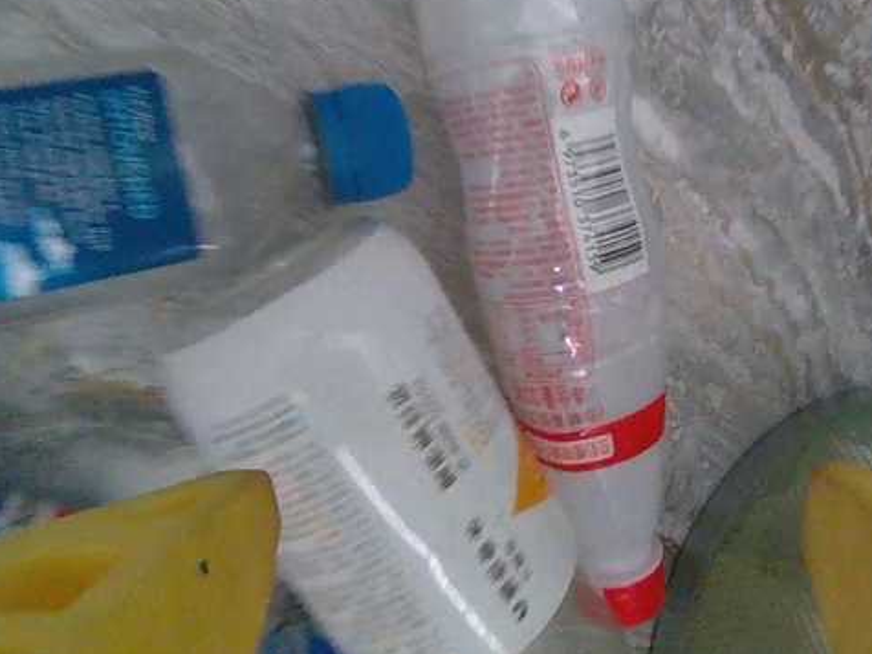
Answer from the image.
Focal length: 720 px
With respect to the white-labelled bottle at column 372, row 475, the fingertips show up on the right side of the frame.
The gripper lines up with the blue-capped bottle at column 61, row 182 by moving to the left.
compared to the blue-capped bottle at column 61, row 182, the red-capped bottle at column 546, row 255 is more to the right in this shot.
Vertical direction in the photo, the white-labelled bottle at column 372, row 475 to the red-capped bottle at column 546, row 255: up.
